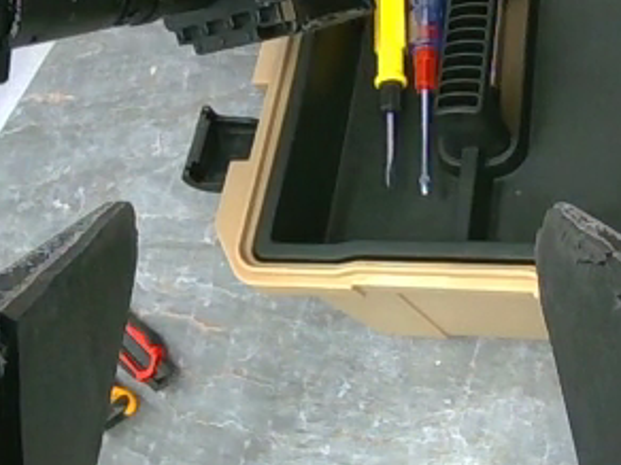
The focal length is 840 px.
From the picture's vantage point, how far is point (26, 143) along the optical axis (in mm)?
818

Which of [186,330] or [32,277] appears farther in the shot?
[186,330]

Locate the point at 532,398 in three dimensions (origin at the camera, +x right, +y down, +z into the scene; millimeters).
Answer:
(137, 100, 521)

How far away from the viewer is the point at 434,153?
0.465 m

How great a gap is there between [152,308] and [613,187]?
38.7cm

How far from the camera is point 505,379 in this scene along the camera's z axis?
533 mm

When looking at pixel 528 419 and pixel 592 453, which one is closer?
pixel 592 453

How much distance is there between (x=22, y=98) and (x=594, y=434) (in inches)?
32.17

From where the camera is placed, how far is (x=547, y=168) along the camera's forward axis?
433mm

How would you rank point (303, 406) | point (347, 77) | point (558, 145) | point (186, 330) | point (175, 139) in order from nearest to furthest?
1. point (558, 145)
2. point (347, 77)
3. point (303, 406)
4. point (186, 330)
5. point (175, 139)

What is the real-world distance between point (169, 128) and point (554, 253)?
2.077ft

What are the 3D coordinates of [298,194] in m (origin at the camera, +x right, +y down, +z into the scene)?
(-0.006, -0.022, 0.459)

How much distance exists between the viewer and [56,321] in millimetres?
112

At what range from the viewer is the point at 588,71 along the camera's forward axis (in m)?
0.445

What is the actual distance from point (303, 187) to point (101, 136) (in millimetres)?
373

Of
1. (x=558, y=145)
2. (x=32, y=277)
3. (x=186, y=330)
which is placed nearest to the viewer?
(x=32, y=277)

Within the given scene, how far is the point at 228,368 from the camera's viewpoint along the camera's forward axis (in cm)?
62.3

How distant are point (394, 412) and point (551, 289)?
0.428m

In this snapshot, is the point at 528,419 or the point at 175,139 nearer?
the point at 528,419

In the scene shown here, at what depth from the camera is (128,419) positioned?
643 millimetres

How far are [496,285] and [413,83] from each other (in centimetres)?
16.4

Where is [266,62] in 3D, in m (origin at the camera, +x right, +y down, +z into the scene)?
(-0.026, -0.100, 0.484)

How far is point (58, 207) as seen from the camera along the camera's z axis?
764 mm
